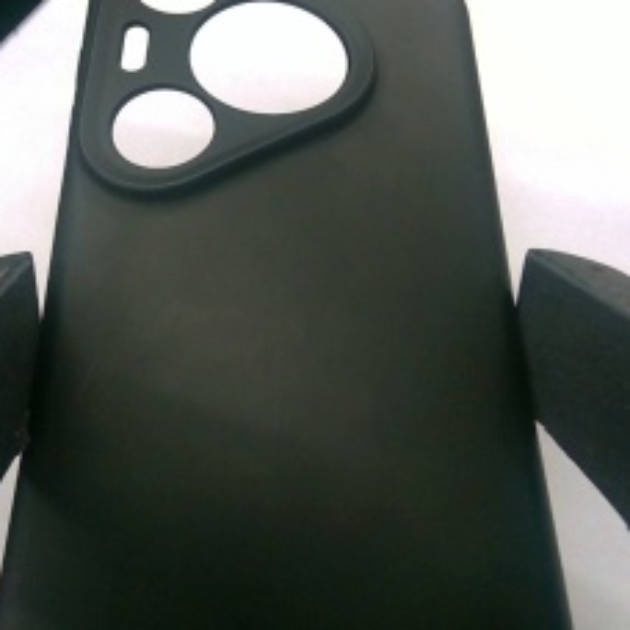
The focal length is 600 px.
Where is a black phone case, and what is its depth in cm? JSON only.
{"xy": [280, 479], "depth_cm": 7.8}
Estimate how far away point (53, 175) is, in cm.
32.9
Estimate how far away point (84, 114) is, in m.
0.098
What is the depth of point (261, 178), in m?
0.095
